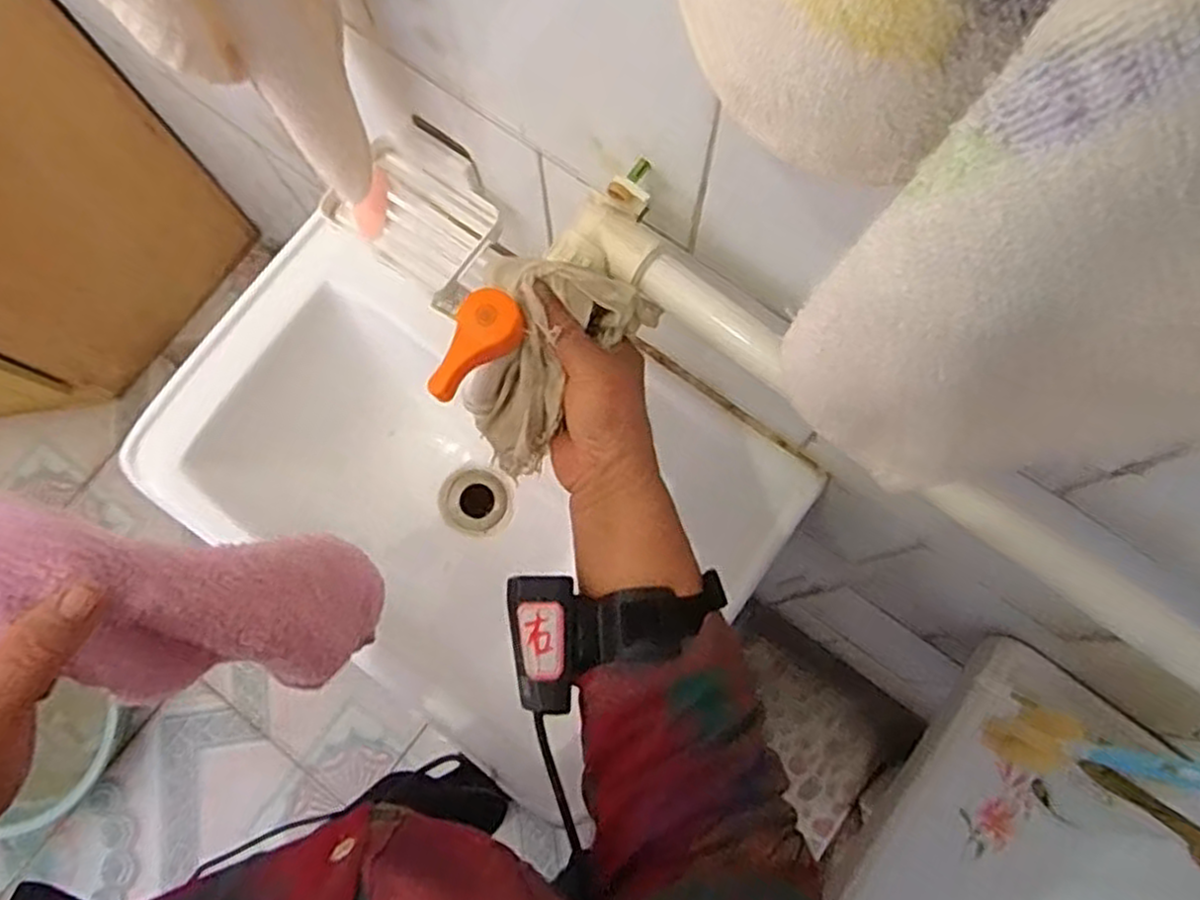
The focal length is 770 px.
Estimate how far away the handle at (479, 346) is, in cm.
37.9
